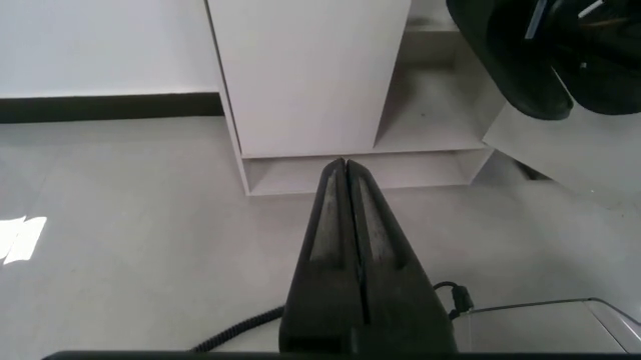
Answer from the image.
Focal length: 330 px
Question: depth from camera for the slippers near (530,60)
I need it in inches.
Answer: about 13.5 inches

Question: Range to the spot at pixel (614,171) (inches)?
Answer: about 19.7 inches

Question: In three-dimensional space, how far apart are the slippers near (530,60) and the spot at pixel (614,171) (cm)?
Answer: about 30.1 centimeters

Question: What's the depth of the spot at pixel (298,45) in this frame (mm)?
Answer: about 419 millimeters

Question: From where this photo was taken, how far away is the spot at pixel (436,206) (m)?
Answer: about 0.675 meters

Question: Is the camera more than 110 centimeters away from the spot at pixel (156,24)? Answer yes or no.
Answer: no

